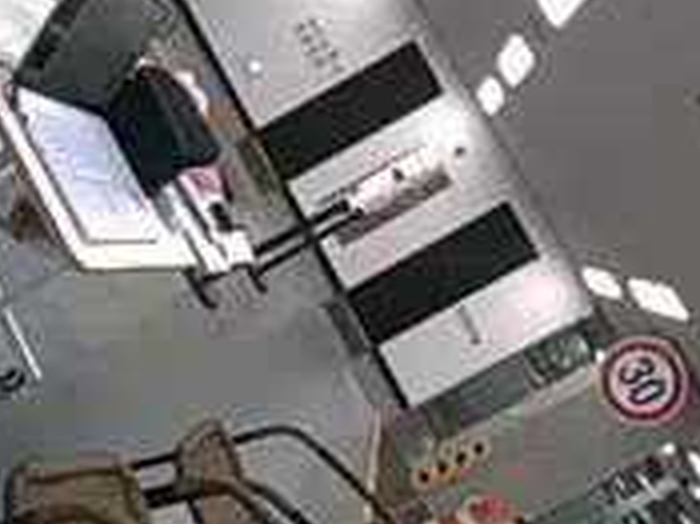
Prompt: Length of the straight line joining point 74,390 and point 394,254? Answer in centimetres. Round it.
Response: 729

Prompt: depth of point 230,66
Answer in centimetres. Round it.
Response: 883

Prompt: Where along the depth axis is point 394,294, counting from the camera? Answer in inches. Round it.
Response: 390

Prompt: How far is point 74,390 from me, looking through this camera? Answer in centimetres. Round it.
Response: 269

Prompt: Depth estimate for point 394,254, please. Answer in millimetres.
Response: 9842

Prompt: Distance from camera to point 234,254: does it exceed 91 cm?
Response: Yep.

